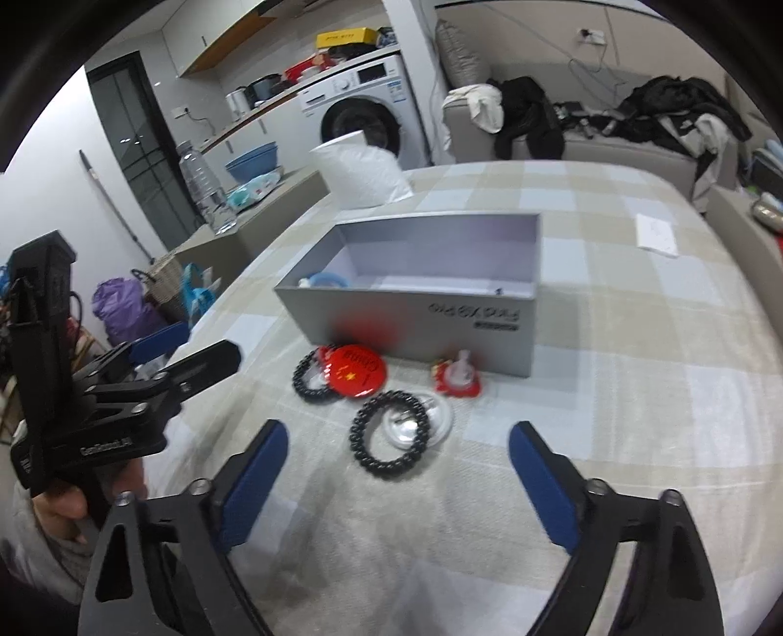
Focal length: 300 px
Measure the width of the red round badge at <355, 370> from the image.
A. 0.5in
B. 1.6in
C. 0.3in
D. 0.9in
B.

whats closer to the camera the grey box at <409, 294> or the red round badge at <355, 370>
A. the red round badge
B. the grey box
B.

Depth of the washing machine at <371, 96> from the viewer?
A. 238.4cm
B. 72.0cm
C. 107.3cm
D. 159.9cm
C.

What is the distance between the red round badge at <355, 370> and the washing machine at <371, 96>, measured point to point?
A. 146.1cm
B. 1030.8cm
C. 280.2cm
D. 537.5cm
A.

